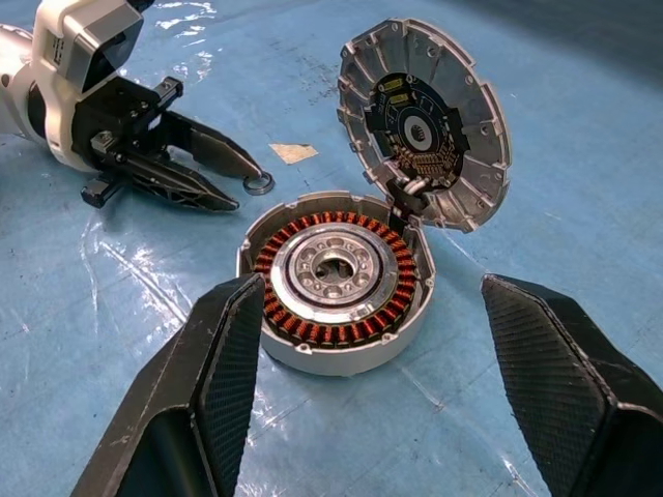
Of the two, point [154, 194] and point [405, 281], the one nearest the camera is point [405, 281].
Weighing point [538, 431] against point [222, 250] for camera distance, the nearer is point [538, 431].
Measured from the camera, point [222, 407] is 2.7 inches away.
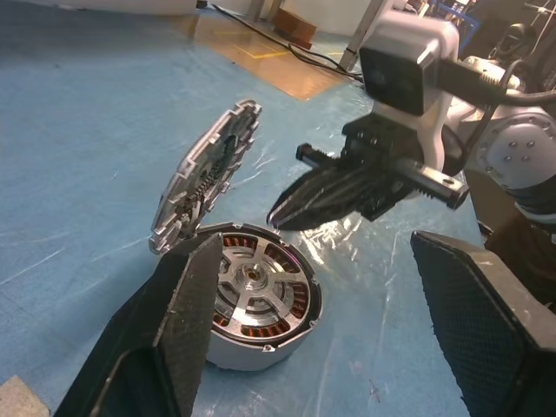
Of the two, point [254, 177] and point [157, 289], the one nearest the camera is point [157, 289].
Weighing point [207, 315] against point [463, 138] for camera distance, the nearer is point [207, 315].
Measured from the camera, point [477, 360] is 2.8 inches away.
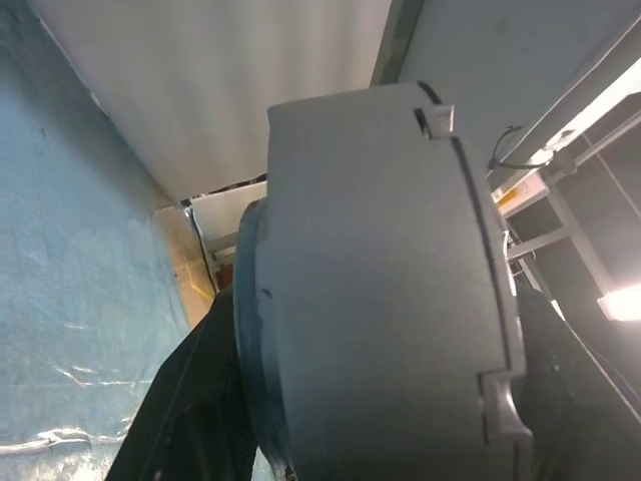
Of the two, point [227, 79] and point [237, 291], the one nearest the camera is point [237, 291].
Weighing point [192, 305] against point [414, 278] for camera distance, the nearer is point [414, 278].
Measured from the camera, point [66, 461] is 8.2 inches away.
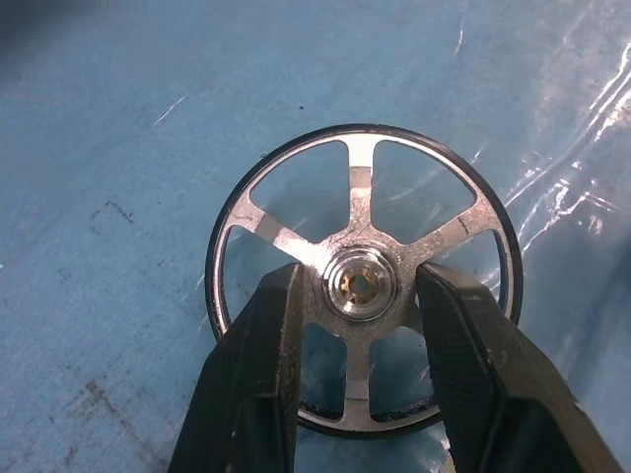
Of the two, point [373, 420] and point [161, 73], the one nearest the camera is point [373, 420].
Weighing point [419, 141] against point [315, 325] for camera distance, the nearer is point [419, 141].
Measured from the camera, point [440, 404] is 3.1 inches away.
